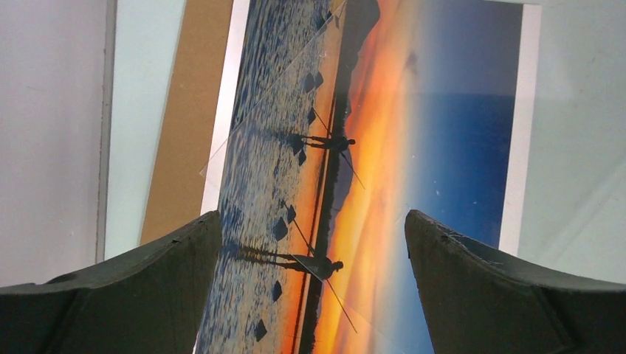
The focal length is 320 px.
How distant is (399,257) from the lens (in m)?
0.295

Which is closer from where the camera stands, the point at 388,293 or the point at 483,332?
the point at 483,332

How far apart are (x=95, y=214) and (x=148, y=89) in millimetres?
160

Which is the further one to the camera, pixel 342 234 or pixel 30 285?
pixel 342 234

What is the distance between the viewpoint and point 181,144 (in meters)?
0.323

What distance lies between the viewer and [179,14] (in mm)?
335

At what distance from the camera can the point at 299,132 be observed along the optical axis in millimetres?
311

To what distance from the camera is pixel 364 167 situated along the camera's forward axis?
0.993 ft

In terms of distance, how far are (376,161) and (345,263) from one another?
0.332 ft

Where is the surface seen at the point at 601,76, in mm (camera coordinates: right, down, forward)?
(263, -93, 290)

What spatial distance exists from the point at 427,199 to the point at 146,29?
13.37 inches

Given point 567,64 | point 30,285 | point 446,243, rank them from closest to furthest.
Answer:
1. point 30,285
2. point 446,243
3. point 567,64

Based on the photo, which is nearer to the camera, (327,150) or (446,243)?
(446,243)

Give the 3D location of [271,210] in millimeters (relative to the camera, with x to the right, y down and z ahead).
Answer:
(-43, 32, 308)

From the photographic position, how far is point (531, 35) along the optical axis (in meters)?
0.296

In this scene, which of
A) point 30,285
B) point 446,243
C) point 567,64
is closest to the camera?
point 30,285

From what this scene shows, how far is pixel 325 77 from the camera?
31.2 cm

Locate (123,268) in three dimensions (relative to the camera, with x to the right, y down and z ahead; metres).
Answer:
(-0.049, 0.024, 0.081)

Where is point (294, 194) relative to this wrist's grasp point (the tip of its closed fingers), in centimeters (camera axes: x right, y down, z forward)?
(-1.9, -0.3, 15.8)

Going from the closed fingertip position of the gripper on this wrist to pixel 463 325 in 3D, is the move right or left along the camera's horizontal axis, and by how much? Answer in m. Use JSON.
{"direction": "right", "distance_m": 0.044}

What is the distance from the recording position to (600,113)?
288mm

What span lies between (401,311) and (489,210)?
0.122m

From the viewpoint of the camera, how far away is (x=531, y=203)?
288mm

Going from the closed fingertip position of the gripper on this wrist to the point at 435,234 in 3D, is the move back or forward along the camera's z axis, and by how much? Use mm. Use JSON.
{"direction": "back", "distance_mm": 38}

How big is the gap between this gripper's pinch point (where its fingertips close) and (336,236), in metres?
0.158

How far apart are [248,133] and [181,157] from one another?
0.240 ft

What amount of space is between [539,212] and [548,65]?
138mm
